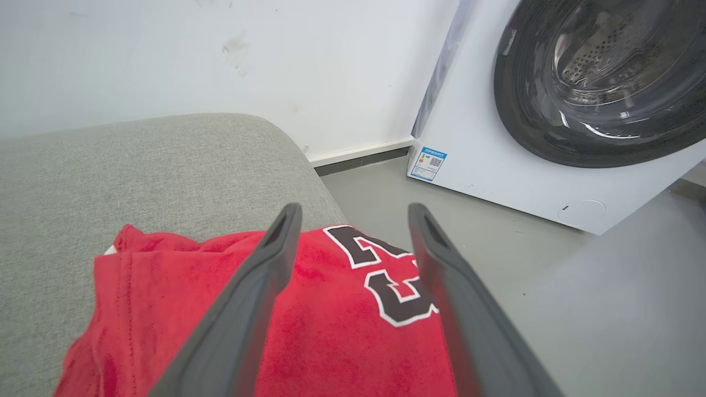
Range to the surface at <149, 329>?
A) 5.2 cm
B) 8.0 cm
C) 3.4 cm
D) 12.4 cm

D) 12.4 cm

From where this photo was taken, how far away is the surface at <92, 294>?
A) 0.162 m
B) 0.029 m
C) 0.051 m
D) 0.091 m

A) 0.162 m

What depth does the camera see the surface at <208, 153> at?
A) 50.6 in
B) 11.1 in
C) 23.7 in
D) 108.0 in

B) 11.1 in

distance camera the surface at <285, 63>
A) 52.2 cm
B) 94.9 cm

A) 52.2 cm

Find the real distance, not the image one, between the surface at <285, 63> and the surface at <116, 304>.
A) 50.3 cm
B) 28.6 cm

A) 50.3 cm

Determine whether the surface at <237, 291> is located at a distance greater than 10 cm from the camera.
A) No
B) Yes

A) No

